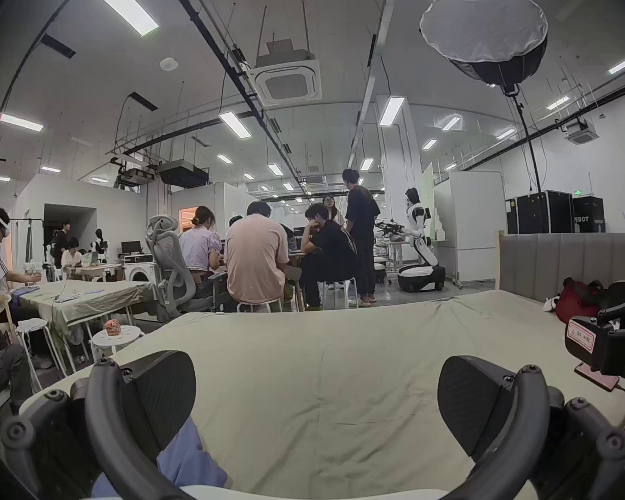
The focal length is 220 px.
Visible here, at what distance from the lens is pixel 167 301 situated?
154.4cm

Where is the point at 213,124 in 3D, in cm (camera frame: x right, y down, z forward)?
(-222.4, -279.9, 416.0)

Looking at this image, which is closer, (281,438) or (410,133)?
(281,438)

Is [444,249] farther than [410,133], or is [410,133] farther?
[410,133]

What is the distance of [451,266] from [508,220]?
223.1 cm

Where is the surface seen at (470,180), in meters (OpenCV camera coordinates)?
(2.414, -1.070, 2.742)

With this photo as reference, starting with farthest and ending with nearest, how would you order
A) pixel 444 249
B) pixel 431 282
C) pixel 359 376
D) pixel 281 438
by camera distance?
pixel 444 249, pixel 431 282, pixel 359 376, pixel 281 438

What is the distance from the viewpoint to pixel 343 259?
2176 mm

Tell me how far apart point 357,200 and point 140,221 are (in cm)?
688.1

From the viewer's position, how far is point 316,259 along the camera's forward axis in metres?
2.22

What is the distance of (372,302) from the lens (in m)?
2.74

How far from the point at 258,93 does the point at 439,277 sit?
3.92 m

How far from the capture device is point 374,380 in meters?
0.52

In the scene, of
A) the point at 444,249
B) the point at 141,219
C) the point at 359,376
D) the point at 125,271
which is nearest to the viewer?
the point at 359,376

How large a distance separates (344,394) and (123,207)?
765.5cm

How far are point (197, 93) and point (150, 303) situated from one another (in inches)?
210.31

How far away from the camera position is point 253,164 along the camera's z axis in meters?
7.90

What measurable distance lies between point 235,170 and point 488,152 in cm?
912.3

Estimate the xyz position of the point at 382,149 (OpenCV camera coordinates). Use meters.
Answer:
(2.020, -2.914, 5.824)

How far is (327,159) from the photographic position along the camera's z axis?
300.85 inches

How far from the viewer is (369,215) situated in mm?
2524

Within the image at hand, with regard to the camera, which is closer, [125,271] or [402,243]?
[125,271]

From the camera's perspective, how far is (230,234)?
159.7 cm
